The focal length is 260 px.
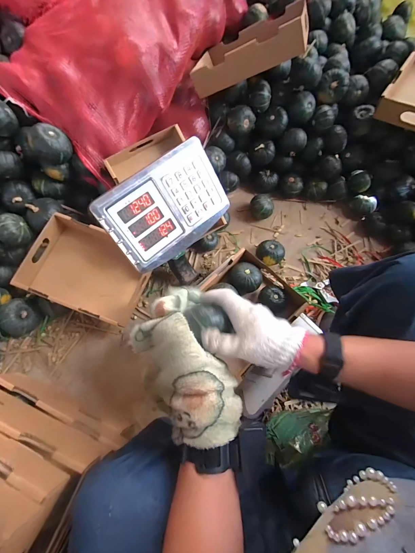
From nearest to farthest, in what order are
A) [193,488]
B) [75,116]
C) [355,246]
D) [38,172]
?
1. [193,488]
2. [75,116]
3. [38,172]
4. [355,246]

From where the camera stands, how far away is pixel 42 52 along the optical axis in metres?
0.712

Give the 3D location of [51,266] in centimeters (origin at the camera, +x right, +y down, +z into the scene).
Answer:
(-42.2, -2.7, 70.3)

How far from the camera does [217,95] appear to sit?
0.811 metres

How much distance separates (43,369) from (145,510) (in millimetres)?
544

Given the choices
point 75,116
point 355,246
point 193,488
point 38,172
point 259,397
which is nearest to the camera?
point 193,488

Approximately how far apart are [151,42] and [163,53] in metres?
0.042

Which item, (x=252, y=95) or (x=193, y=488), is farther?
(x=252, y=95)

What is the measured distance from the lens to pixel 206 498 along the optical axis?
0.295 m

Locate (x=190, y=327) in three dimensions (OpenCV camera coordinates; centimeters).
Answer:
(-2.3, 6.9, 35.6)

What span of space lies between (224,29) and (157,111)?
13.99 inches

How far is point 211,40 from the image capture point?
0.792 metres

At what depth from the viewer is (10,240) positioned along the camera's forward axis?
28.17 inches

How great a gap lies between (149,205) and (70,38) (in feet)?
2.055

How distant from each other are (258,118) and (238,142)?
8.6 centimetres

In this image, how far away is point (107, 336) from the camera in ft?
2.440

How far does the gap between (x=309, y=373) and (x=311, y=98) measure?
77.6cm

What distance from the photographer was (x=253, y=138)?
83.2cm

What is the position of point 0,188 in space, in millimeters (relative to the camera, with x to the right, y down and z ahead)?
(-591, -251, 745)

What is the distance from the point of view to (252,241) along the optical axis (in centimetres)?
87.9

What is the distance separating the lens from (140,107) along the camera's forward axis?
2.367 ft

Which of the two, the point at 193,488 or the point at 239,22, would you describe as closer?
the point at 193,488

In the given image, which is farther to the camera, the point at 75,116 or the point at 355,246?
the point at 355,246
